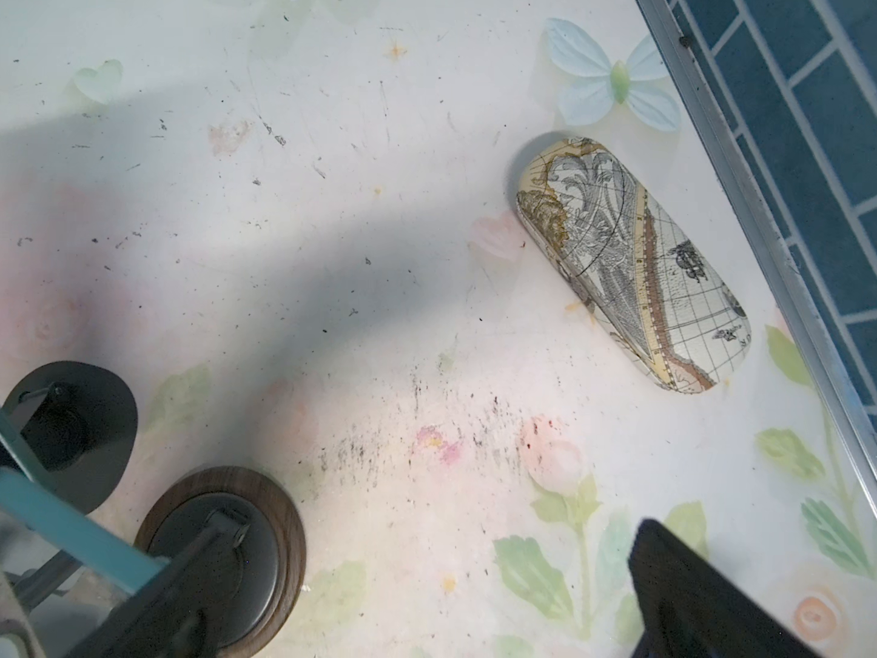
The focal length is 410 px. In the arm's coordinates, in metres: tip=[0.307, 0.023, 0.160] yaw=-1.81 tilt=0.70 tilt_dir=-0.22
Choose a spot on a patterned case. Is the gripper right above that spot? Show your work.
Patterned case: pixel (652, 290)
Spot straight below the gripper: (425, 466)
Gap right in the image ~ 0.126 m
Gap up in the image ~ 0.089 m
Image right, in the arm's axes = (cos(yaw), sin(yaw)) = (cos(-1.81), sin(-1.81)) = (-0.237, -0.972)
Image up, in the arm's axes = (-sin(yaw), cos(yaw)) = (0.972, -0.237)
Move = gap right * image right + gap up * image up = 0.126 * (-0.237, -0.972) + 0.089 * (0.972, -0.237) = (0.057, -0.144) m
New position = tip + move = (0.307, 0.023) + (0.057, -0.144) = (0.364, -0.121) m
Length of the move = sqrt(0.057**2 + (-0.144)**2) = 0.155 m
Lined up (within 0.02 m)? 0.155 >= 0.02, so no
